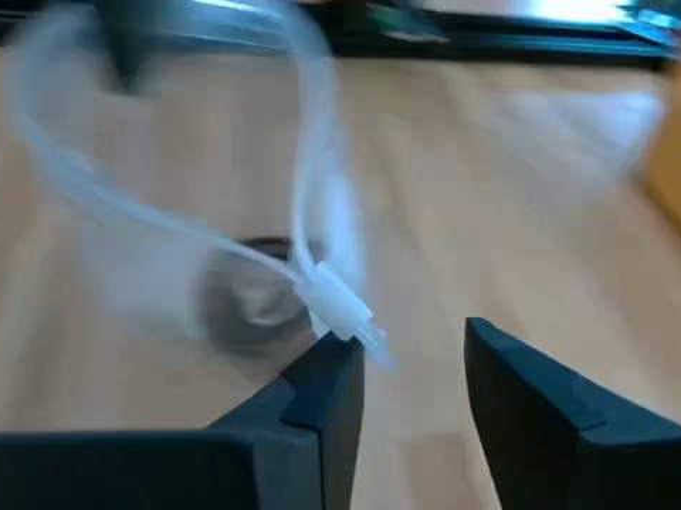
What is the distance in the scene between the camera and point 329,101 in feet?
1.254

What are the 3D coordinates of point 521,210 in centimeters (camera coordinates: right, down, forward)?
(13.0, -3.2, 32.0)

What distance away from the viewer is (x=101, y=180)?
302 mm

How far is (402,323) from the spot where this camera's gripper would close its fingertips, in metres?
0.146

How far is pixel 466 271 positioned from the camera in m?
0.280

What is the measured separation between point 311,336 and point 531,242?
16.3cm

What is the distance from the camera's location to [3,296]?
24.3cm

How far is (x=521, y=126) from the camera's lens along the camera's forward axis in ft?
1.280

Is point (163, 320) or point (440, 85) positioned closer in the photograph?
point (163, 320)

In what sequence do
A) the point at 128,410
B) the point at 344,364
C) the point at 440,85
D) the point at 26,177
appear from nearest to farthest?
the point at 344,364, the point at 128,410, the point at 26,177, the point at 440,85

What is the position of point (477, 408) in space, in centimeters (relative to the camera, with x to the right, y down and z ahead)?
(2.9, 3.2, 9.3)

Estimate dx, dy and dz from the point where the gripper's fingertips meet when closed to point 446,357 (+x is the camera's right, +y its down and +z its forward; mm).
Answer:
(37, 36, 132)

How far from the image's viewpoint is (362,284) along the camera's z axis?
266 millimetres

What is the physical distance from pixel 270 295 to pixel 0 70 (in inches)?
11.80

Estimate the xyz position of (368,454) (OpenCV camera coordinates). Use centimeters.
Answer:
(1.3, 9.0, 20.6)

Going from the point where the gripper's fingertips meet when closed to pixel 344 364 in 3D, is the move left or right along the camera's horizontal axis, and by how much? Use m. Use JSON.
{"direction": "left", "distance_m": 0.018}

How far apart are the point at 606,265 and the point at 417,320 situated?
14.3 cm

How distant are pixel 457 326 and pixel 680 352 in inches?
5.32

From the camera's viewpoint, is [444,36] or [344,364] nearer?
[344,364]

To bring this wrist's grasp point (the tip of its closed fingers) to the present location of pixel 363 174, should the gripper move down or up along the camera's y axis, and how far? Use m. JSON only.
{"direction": "up", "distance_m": 0.076}

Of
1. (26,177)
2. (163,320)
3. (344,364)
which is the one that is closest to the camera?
(344,364)

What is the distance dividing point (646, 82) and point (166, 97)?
47.9 cm

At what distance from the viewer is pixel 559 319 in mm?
262

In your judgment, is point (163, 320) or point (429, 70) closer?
point (163, 320)

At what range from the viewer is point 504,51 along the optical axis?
45.8 centimetres

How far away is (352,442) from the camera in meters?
0.086

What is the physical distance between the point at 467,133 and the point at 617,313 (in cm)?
18.4
